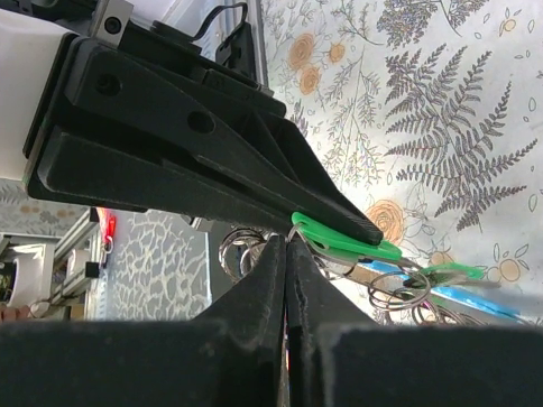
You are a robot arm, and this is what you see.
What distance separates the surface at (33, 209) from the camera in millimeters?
2084
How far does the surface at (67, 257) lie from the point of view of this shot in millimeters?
980
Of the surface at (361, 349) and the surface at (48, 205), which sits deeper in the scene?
surface at (48, 205)
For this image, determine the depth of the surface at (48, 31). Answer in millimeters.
152
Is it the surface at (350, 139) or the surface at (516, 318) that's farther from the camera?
surface at (350, 139)
